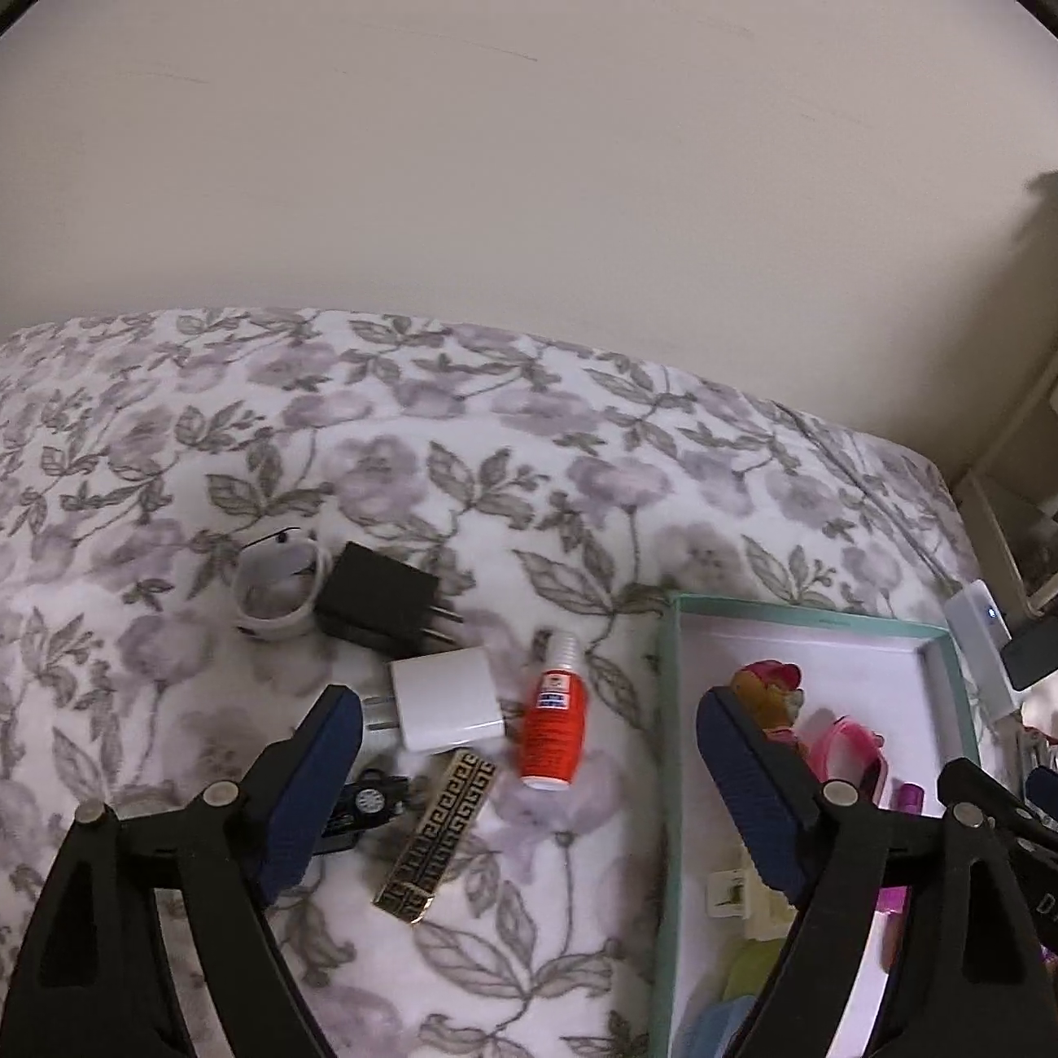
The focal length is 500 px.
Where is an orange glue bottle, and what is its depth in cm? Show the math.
Position in the image: (553, 725)
Edges: (524, 707), (587, 716)
Span in the image = √((587 − 524)² + (716 − 707)²) = 64 px
Physical span ≈ 2.9 cm
Depth = focal length × physical span ÷ span in the image = 500 × 2.9 ÷ 64 = 22.7 cm
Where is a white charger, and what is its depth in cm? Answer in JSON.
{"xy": [443, 701], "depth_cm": 20.1}
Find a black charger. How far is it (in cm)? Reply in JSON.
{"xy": [378, 607], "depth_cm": 22.0}
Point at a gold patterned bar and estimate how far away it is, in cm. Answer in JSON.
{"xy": [439, 835], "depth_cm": 17.9}
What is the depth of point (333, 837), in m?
0.162
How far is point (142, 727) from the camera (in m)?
0.187
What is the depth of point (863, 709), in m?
0.247
